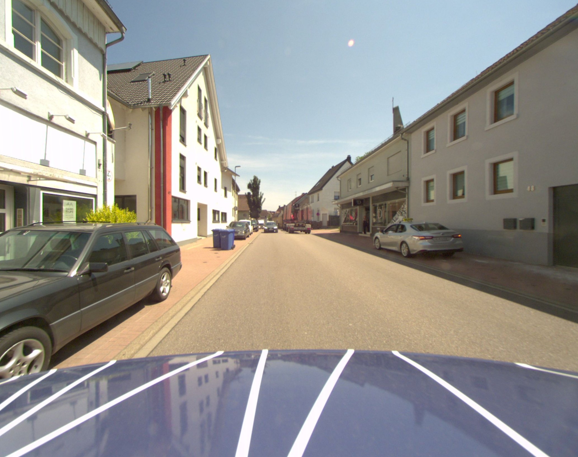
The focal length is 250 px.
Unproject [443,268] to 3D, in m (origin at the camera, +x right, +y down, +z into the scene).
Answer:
(5.14, 1.34, 9.15)

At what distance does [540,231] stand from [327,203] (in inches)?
1427

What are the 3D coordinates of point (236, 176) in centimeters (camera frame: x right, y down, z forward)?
(-657, -629, 3016)

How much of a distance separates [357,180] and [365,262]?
54.2ft

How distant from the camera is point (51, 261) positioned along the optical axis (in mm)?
3438

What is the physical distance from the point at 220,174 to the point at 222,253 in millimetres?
13641

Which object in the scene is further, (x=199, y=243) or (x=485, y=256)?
(x=199, y=243)

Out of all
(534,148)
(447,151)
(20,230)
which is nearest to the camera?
(20,230)

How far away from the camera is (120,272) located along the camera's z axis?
336cm

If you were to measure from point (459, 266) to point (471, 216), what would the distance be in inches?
121

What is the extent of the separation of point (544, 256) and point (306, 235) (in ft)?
67.2

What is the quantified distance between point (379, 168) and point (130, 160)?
55.8ft

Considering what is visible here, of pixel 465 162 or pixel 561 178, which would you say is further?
pixel 465 162

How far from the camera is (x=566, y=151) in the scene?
7.92m

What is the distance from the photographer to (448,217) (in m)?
12.7

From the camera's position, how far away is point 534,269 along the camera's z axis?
28.6ft

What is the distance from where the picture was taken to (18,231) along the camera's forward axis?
490 cm

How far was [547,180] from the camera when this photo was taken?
8425 millimetres

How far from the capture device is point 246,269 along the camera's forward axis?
8618 millimetres

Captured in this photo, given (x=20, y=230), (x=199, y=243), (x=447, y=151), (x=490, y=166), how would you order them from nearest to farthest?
(x=20, y=230), (x=490, y=166), (x=447, y=151), (x=199, y=243)

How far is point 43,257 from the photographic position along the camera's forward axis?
3.40 meters

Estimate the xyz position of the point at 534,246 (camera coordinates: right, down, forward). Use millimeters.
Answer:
(7674, 546, 8824)

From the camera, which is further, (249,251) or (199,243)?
(199,243)
